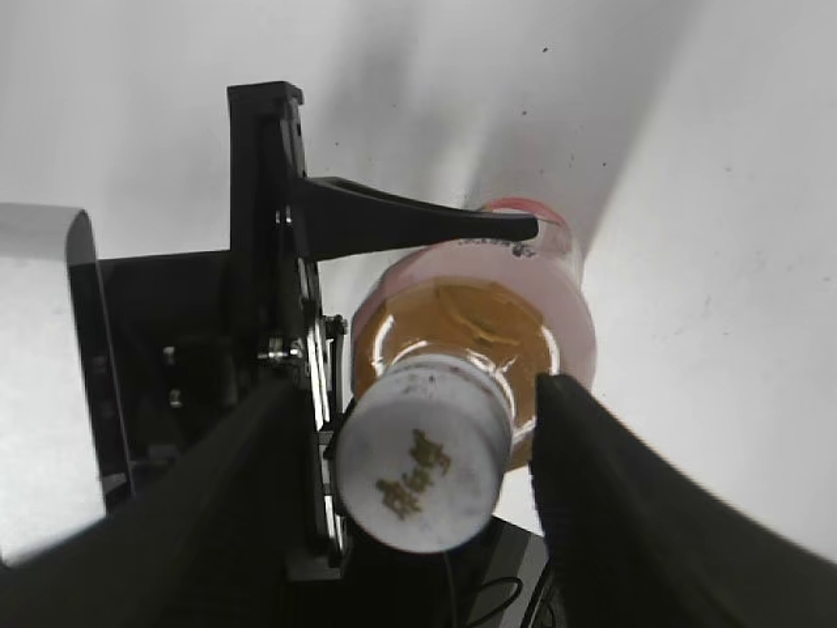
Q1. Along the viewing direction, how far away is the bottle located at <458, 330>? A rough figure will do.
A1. 13 centimeters, roughly.

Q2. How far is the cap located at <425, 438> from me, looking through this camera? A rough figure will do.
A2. Looks like 10 centimeters.

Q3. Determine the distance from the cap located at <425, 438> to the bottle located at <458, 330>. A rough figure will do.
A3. Somewhere around 4 centimeters.

